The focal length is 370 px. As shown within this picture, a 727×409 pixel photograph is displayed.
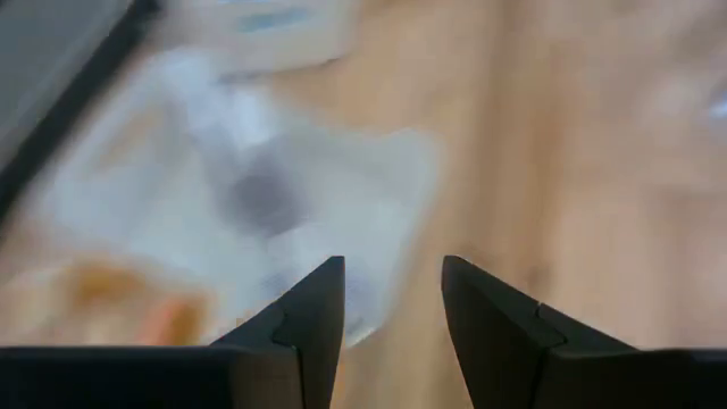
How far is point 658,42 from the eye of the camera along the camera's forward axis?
1.271 ft

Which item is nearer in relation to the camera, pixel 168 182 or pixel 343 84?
pixel 168 182

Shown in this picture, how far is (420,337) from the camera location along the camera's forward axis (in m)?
0.258

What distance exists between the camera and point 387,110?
32.9cm

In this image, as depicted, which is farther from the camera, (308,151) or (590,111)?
(590,111)

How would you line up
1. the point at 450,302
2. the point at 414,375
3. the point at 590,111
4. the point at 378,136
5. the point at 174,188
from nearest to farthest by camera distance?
the point at 450,302 < the point at 414,375 < the point at 174,188 < the point at 378,136 < the point at 590,111

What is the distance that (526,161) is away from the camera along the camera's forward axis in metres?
0.320

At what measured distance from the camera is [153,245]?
0.863ft

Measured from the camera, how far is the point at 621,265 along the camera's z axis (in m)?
0.289

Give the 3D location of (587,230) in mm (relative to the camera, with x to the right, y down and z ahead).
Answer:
(182, 18, 299)

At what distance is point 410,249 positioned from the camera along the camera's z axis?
0.924 feet

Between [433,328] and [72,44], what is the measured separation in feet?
1.284

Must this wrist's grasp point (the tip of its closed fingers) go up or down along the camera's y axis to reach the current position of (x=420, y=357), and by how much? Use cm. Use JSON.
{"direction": "down", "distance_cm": 8.4}

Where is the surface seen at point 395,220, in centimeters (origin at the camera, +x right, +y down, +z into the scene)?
(2.3, 1.0, 28.7)

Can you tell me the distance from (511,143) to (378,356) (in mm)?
212

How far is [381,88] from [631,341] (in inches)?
11.21

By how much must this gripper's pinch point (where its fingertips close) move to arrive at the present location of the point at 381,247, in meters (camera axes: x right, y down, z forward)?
(0.001, 0.010, 0.168)

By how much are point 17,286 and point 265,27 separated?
0.287 meters

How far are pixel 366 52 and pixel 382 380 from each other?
28.6 cm

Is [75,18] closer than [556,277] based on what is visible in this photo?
No

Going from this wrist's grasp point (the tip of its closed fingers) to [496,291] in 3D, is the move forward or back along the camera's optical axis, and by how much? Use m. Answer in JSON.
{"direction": "back", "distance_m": 0.029}

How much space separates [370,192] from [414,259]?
63 mm

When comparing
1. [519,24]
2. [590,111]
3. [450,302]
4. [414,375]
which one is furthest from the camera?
[519,24]

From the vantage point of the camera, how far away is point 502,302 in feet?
0.247

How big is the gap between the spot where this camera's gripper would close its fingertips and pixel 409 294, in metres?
0.167

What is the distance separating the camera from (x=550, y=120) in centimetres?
33.8

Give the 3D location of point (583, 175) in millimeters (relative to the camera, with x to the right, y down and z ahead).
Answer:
(189, -28, 318)
